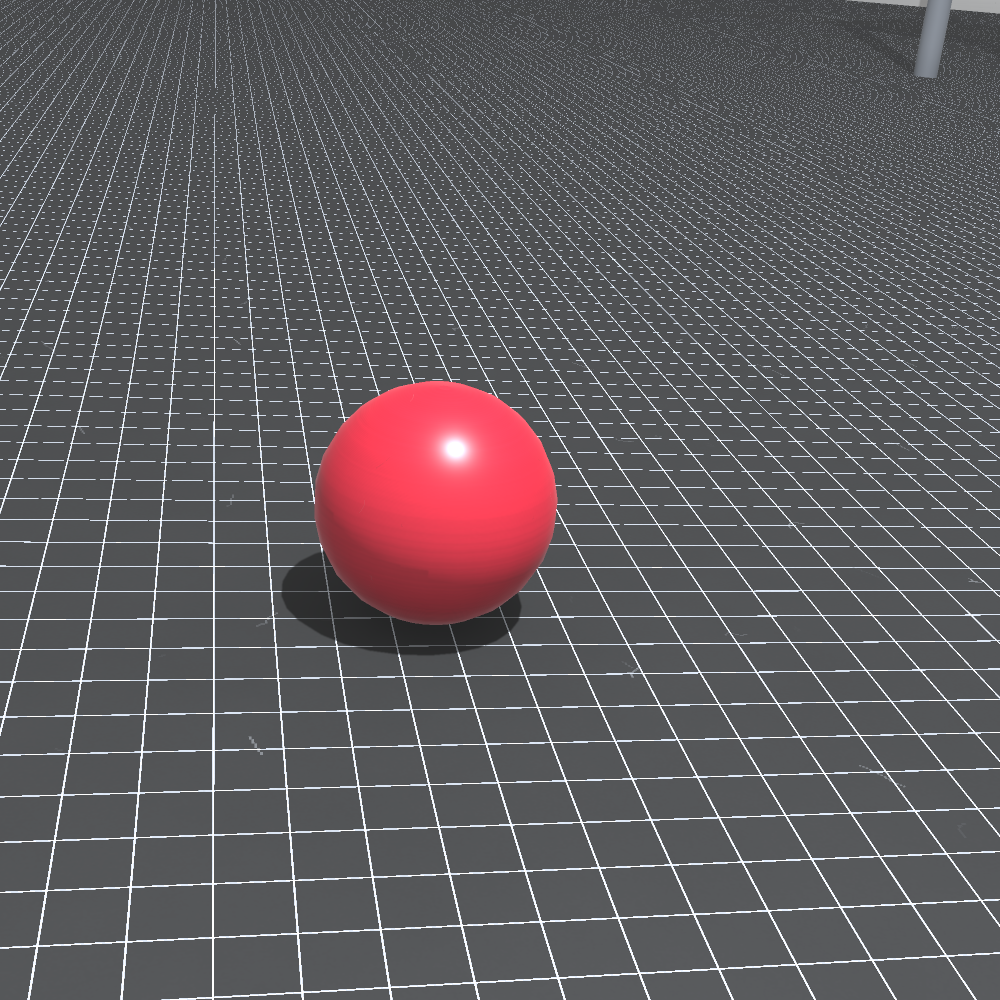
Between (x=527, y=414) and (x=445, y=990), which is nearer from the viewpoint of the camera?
(x=445, y=990)

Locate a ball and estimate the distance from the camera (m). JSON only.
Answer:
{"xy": [435, 502], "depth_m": 0.305}

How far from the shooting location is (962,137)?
1247 mm

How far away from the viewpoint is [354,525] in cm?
31.1

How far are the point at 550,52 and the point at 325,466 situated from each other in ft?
4.510

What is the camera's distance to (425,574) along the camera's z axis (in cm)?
31.0

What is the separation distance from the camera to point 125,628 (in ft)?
1.061

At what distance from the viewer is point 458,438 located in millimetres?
310

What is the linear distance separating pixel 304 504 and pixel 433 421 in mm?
95

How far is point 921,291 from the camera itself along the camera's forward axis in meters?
0.698

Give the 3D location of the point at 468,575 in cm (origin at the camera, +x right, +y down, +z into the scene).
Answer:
(-0.7, 1.6, 31.2)

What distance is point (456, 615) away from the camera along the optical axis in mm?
323

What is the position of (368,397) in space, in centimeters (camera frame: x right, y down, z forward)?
(-4.4, -3.4, 48.2)

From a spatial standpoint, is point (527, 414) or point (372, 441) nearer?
point (372, 441)

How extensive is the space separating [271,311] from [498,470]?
0.915 ft

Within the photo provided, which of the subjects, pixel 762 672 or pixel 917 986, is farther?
pixel 762 672

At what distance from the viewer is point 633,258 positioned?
70.7 cm

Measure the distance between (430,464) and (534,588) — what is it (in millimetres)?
66
